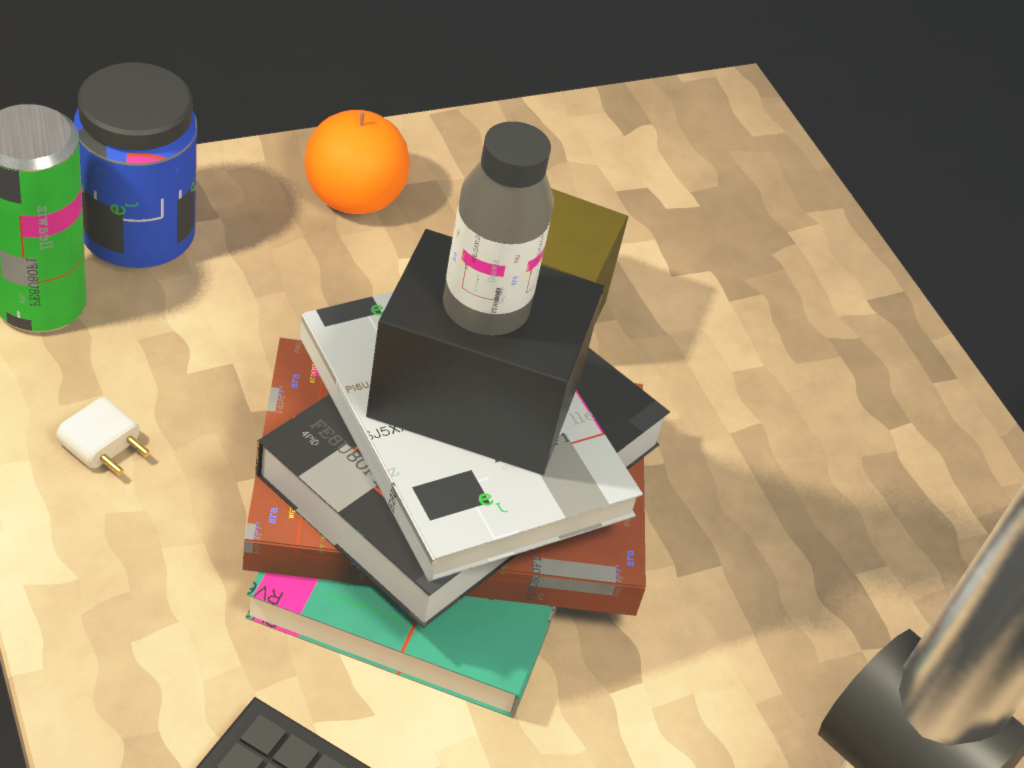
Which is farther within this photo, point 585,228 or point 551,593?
point 585,228

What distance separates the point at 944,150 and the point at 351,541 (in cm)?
180.8

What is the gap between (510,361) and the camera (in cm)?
83.1

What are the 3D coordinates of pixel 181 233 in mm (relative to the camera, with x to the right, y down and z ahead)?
(-200, -91, 1060)

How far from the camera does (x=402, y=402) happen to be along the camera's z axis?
2.865ft

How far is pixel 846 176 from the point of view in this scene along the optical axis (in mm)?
2426

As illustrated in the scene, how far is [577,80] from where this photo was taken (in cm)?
248.0

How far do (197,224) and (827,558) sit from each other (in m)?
0.44

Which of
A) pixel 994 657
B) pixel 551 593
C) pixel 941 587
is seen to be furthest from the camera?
pixel 941 587

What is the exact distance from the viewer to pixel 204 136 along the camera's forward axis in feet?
7.50

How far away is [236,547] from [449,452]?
0.14 meters

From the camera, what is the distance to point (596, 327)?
1.09 metres

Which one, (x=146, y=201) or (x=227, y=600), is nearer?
(x=227, y=600)

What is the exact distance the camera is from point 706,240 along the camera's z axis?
3.809ft

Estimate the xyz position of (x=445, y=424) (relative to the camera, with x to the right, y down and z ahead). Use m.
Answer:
(-0.033, 0.020, 0.875)

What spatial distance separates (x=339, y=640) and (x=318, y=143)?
1.121ft

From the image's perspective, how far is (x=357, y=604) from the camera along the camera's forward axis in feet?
2.96
